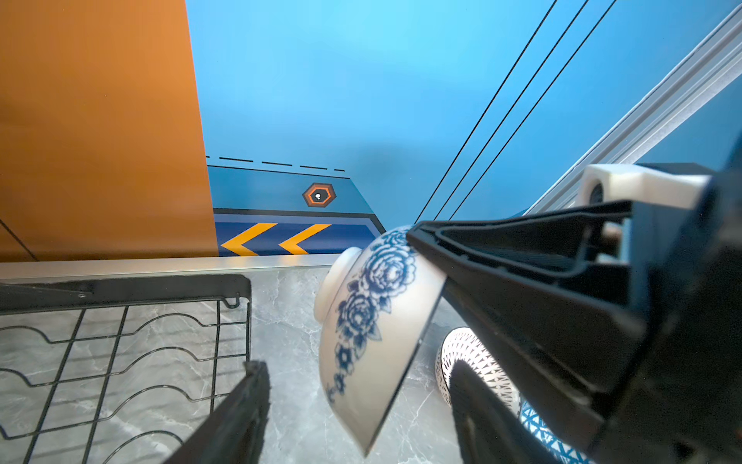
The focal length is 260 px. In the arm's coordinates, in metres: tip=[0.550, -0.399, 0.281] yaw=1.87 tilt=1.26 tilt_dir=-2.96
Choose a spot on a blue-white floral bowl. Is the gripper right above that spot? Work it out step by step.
Blue-white floral bowl: at (377, 314)
Going straight down, the gripper lands at: (349, 388)
Error right in the picture: about 0.005 m
Error up in the picture: about 0.020 m
Picture right, in the arm's axes = (cos(yaw), sin(yaw)) = (cos(1.87), sin(1.87)) = (-0.295, 0.956)
Picture up, in the arm's axes = (-sin(yaw), cos(yaw)) = (-0.956, -0.295)
Move = error right * picture right + error up * picture up = 0.005 * (-0.295, 0.956) + 0.020 * (-0.956, -0.295) = (-0.021, -0.001) m
Target = tip + move = (0.550, -0.399) + (-0.021, -0.001) = (0.529, -0.400) m
Length of the move = sqrt((-0.021)^2 + (-0.001)^2) = 0.021 m
Lined up (within 0.02 m)? 0.021 >= 0.02, so no
